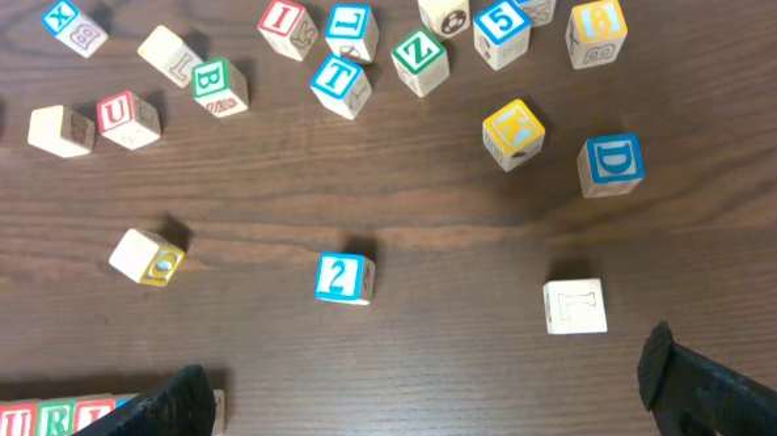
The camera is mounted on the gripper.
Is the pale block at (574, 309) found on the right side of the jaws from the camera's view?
yes
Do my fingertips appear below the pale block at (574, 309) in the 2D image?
Yes.
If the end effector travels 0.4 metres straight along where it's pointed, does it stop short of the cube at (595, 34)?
no
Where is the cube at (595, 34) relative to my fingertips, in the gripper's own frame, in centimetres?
Measured from the fingertips in the end effector's frame, the cube at (595, 34) lies 11.8 centimetres to the right, 7.5 centimetres up and 23.9 centimetres forward.
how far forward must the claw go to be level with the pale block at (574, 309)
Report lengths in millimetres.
It's 133 millimetres.
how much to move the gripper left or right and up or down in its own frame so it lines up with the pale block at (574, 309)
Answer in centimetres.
The gripper should go 9.1 centimetres to the right and 7.0 centimetres down.
